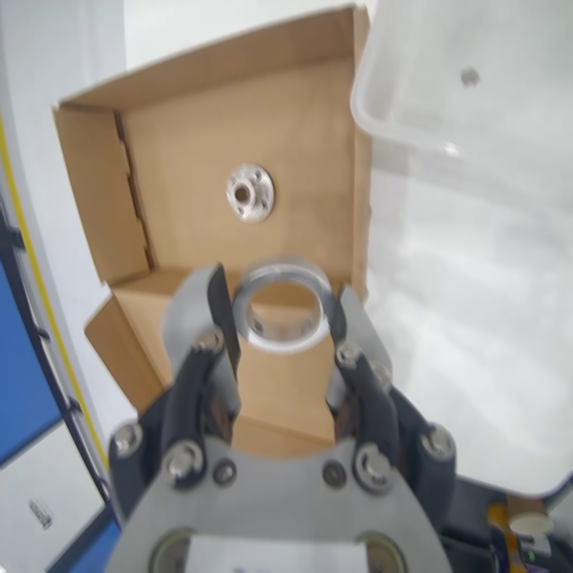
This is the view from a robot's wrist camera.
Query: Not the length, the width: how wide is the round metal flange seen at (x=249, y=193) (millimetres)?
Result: Somewhere near 51 mm.
